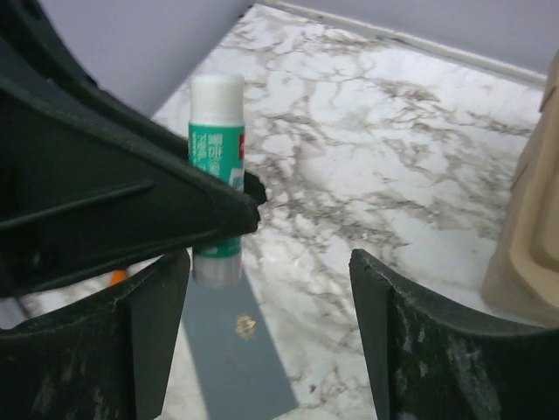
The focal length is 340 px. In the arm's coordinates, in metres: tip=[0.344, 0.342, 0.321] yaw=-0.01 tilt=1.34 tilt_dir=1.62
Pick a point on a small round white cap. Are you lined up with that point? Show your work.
Small round white cap: pixel (216, 94)
Where the gripper would land, going straight down: (268, 257)
Offset right in the image ~ 0.002 m
Offset up in the image ~ 0.033 m
Image right, in the arm's axes = (cos(yaw), sin(yaw)) = (cos(-0.01), sin(-0.01)) = (1.000, -0.010)
Image up, in the arm's axes = (-sin(yaw), cos(yaw)) = (0.010, 1.000)
Move = offset right * image right + offset up * image up = 0.002 * (1.000, -0.010) + 0.033 * (0.010, 1.000) = (0.002, 0.033) m
Goal = tip + move = (0.344, 0.342) + (0.002, 0.033) = (0.346, 0.375) m
Length of the move = sqrt(0.002**2 + 0.033**2) = 0.033 m
Lined up (within 0.02 m)? 0.033 >= 0.02, so no
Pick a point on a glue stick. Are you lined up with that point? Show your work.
Glue stick: pixel (216, 127)
Where the gripper would land, going straight down: (268, 257)
Offset right in the image ~ 0.000 m
Offset up in the image ~ 0.025 m
Image right, in the arm's axes = (cos(yaw), sin(yaw)) = (cos(-0.01), sin(-0.01)) = (1.000, -0.010)
Image up, in the arm's axes = (-sin(yaw), cos(yaw)) = (0.010, 1.000)
Move = offset right * image right + offset up * image up = 0.000 * (1.000, -0.010) + 0.025 * (0.010, 1.000) = (0.000, 0.025) m
Goal = tip + move = (0.344, 0.342) + (0.000, 0.025) = (0.344, 0.367) m
Length of the move = sqrt(0.000**2 + 0.025**2) = 0.025 m
Lined up (within 0.02 m)? 0.025 >= 0.02, so no
